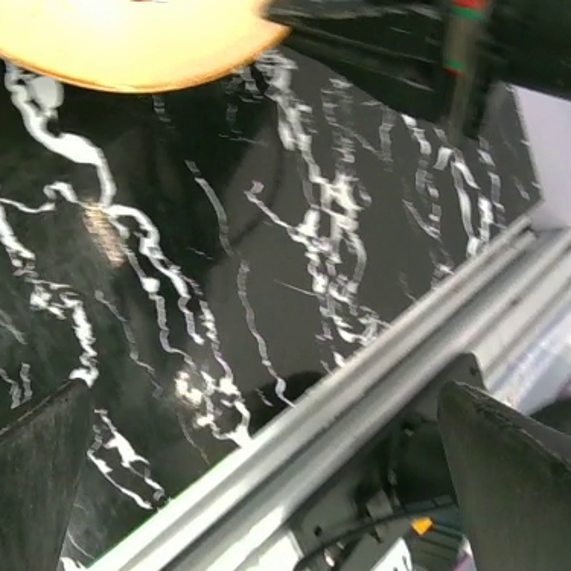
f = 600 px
Question: Estimate how much forward motion is left before the fingertips come level with the beige plate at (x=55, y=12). Answer in centimetres. No need to be exact.
Answer: Approx. 15 cm

Question: Tell me whether the beige plate is left or right of the end effector.
Answer: Left

